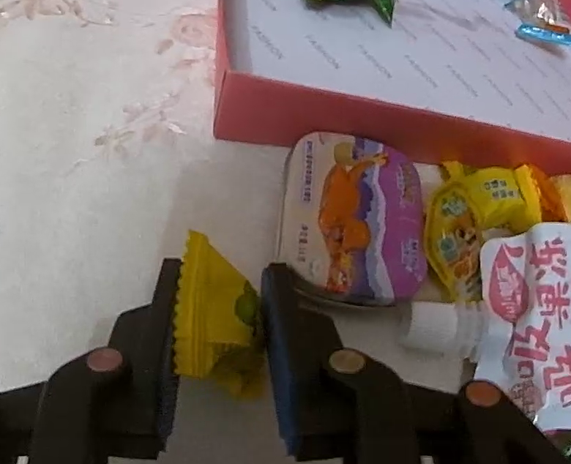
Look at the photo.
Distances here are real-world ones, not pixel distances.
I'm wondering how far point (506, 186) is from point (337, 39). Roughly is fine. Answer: 11cm
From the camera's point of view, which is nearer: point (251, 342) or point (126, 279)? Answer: Point (251, 342)
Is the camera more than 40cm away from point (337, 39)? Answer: No
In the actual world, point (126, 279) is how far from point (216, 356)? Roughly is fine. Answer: 5cm
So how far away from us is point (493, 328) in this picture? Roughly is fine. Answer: 13cm
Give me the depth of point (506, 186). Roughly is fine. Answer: 16cm
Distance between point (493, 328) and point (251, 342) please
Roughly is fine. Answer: 8cm
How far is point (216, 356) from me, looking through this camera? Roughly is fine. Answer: 10cm
